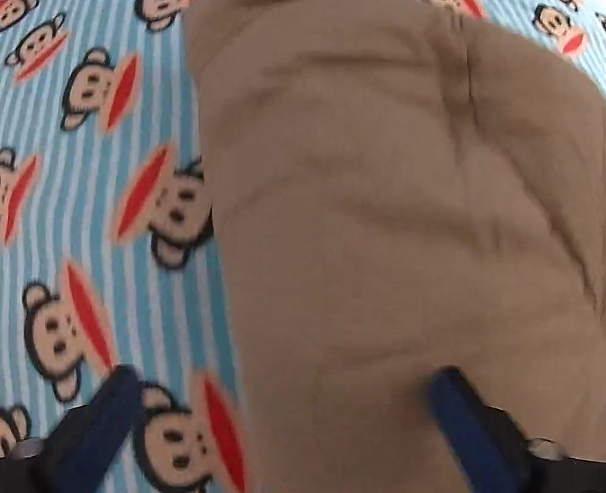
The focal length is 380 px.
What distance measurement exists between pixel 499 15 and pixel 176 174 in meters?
0.38

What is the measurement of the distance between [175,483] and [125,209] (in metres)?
0.17

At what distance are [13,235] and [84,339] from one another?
10.0cm

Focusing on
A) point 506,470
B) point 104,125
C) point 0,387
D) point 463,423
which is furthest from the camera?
point 104,125

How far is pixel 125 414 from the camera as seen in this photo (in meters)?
0.09

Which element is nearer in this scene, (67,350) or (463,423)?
(463,423)

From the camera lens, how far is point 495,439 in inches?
2.85

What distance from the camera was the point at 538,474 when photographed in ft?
0.19

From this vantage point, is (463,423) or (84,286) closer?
(463,423)

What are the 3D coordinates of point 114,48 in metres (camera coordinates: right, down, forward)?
(-0.159, -0.172, 0.267)

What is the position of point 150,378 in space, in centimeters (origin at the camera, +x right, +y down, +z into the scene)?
(-8.8, 7.6, 20.0)

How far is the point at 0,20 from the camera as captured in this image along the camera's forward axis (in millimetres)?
268

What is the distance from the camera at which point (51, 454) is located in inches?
2.26

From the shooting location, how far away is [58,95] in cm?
25.2

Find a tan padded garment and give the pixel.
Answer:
[406,211]

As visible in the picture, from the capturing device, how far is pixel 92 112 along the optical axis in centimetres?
25.0

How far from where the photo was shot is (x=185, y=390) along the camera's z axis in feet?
0.66

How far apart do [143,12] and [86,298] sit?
25.6 cm
